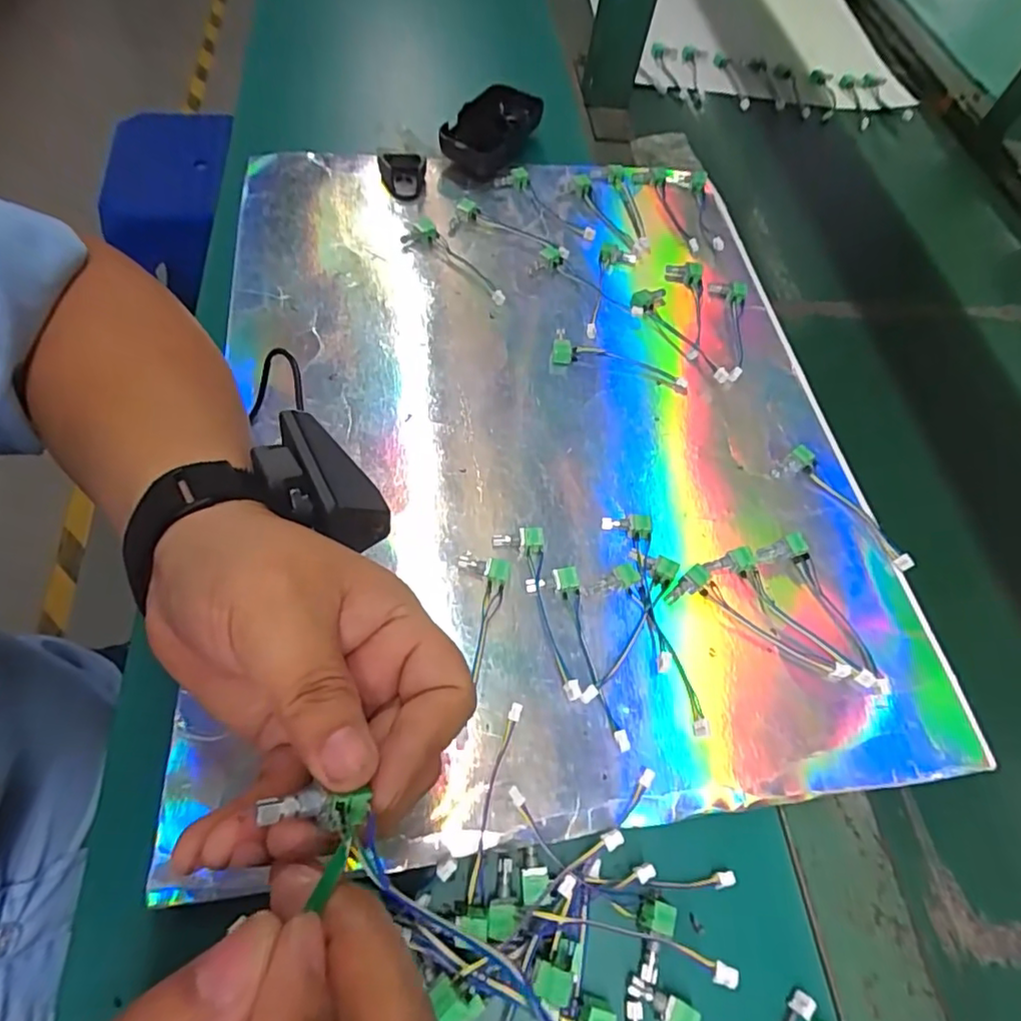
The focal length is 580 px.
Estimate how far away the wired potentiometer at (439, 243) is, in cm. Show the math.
Endpoints: (407, 230), (504, 293)
True size ≈ 8.4 cm
Size in pixels = √((504 − 407)² + (293 − 230)²) = 116 px
Depth = focal length × true size / size in pixels = 580 × 8.4 / 116 = 42.0 cm
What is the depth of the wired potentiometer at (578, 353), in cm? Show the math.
Endpoints: (551, 353), (686, 381)
True size ≈ 9.4 cm
Size in pixels = √((686 − 551)² + (381 − 353)²) = 138 px
Depth = focal length × true size / size in pixels = 580 × 9.4 / 138 = 39.5 cm
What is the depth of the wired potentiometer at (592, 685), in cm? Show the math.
Endpoints: (555, 571), (627, 752)
True size ≈ 9.6 cm
Size in pixels = √((627 − 555)² + (752 − 571)²) = 195 px
Depth = focal length × true size / size in pixels = 580 × 9.6 / 195 = 28.6 cm
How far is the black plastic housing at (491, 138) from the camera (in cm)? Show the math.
Endpoints: (460, 170), (538, 97)
True size ≈ 9.0 cm
Size in pixels = √((538 − 460)² + (170 − 97)²) = 107 px
Depth = focal length × true size / size in pixels = 580 × 9.0 / 107 = 48.8 cm
